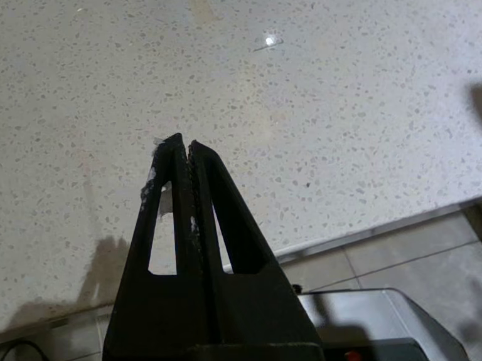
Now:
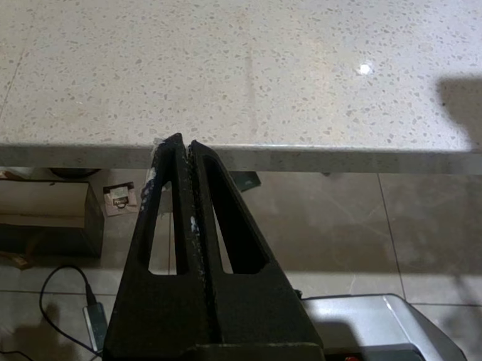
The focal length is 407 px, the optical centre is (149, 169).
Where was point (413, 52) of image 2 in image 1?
[266, 125]
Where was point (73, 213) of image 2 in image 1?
hidden
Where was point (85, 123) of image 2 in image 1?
out of view
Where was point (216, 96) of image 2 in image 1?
[59, 242]
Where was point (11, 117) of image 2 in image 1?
out of view
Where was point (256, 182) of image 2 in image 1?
hidden
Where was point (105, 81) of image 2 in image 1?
out of view
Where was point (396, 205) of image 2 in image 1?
hidden
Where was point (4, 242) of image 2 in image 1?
out of view
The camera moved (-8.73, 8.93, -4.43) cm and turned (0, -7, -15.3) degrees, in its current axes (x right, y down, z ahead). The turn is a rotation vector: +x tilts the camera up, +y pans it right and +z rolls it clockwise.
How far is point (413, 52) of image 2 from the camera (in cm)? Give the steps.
Same point in image 1: (266, 125)
Lens distortion: small
Without the rotation = (266, 125) rotated by (0, 7, 15.3) degrees = (329, 164)
Shift in y = 164 - 52 = 112 px
Pixels from centre = 164 - 169 = -5 px
Depth = (focal length · move down - pixels from centre · move ahead) / shift = (407 · 8.93 - (-5) · (-4.43)) / 112 = (3634.51 - 22.15) / 112 = 3612.36 / 112 = 32.3 cm
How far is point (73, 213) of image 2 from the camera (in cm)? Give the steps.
Same point in image 1: hidden, so can't triangulate
Depth by eye ≈ 98.7 cm
